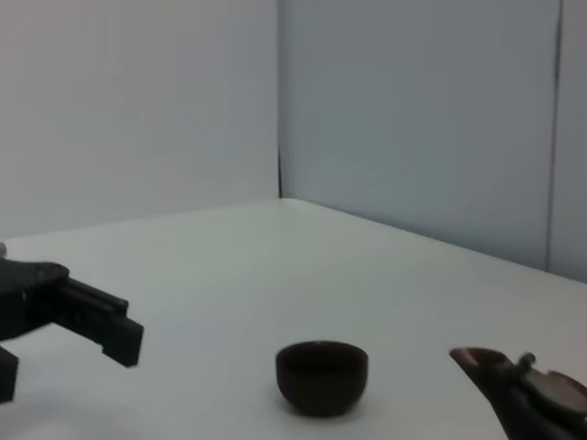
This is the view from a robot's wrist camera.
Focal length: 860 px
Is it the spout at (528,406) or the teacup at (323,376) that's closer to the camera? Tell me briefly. The spout is closest.
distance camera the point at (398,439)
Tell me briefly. Maybe 17.3 inches.
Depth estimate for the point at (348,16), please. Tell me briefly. Roughly 35.1 inches from the viewpoint.
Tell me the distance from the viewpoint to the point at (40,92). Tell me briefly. It's roughly 33.6 inches from the lens.
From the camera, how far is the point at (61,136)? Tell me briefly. The point at (61,136) sits about 34.5 inches away.
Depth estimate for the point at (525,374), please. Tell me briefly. The camera is 12.0 inches from the point at (525,374).
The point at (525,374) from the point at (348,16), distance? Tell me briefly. Approximately 25.3 inches.
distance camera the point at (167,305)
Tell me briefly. Roughly 25.4 inches.
